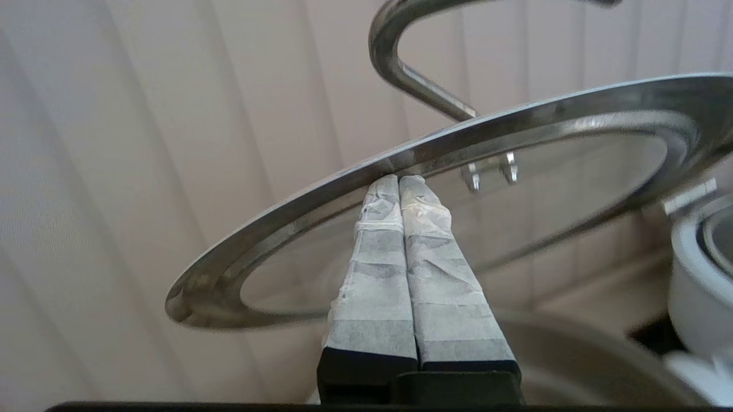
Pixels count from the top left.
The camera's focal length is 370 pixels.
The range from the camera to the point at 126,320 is 36 cm.
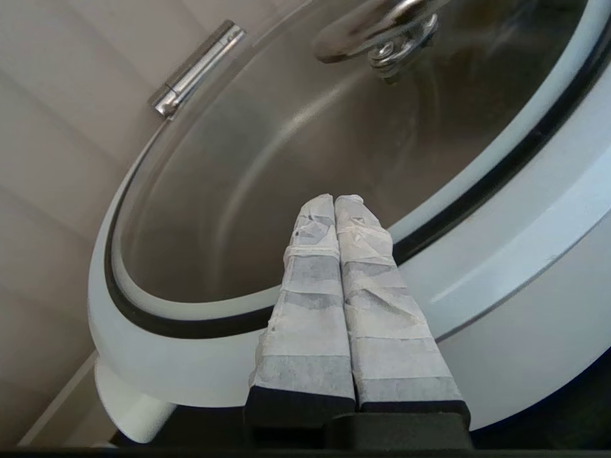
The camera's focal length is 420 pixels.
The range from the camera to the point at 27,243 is 36 cm.
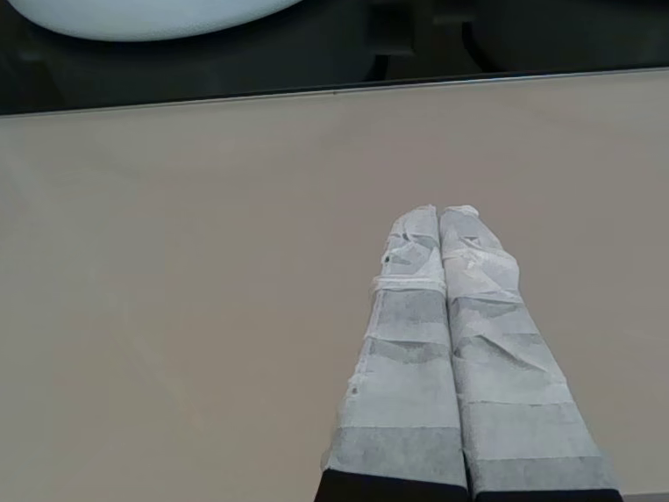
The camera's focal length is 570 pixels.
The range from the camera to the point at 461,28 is 41 cm.
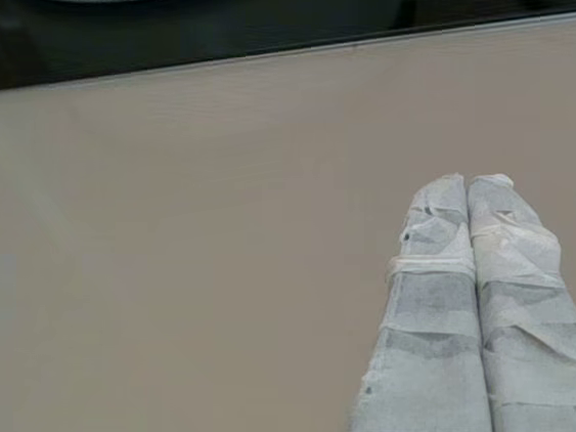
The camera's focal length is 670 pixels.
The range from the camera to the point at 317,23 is 40 cm.
